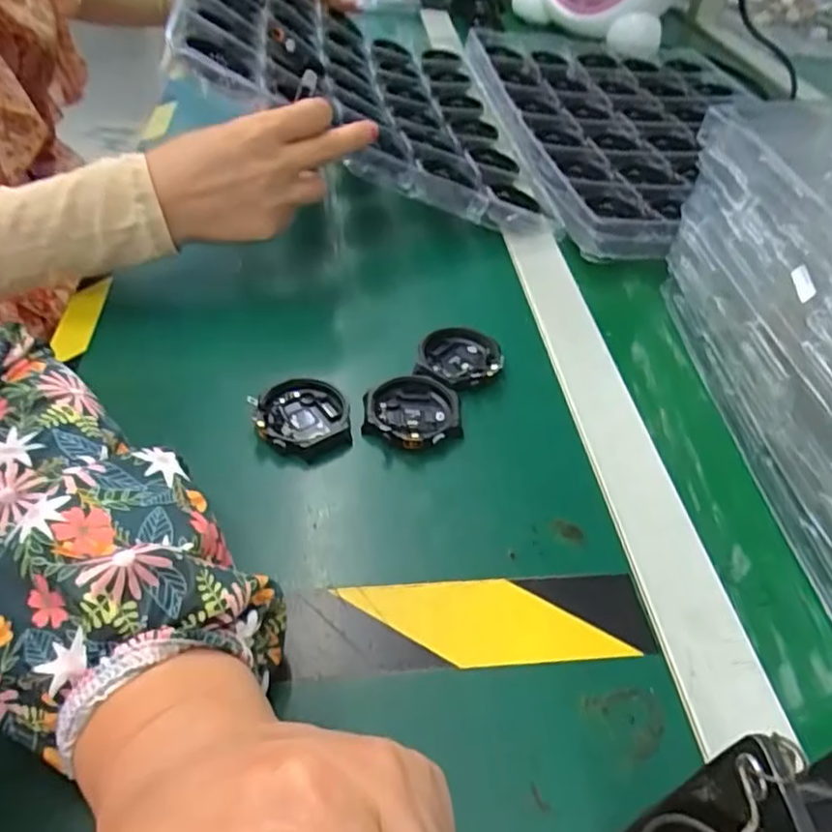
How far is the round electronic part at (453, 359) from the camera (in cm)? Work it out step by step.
Edges: (417, 362), (504, 362)
Real size: about 5.4 cm
Apparent size = 504 - 417 = 87 px
Focal length: about 640 px
Distance from the camera = focal length * real size / apparent size = 640 * 5.4 / 87 = 39.7 cm
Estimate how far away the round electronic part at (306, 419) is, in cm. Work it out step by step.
Edges: (252, 419), (350, 419)
Real size: about 5.4 cm
Apparent size = 350 - 252 = 98 px
Distance from the camera = focal length * real size / apparent size = 640 * 5.4 / 98 = 35.3 cm
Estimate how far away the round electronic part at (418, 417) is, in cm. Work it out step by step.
Edges: (363, 417), (461, 417)
Real size: about 5.5 cm
Apparent size = 461 - 363 = 98 px
Distance from the camera = focal length * real size / apparent size = 640 * 5.5 / 98 = 35.9 cm
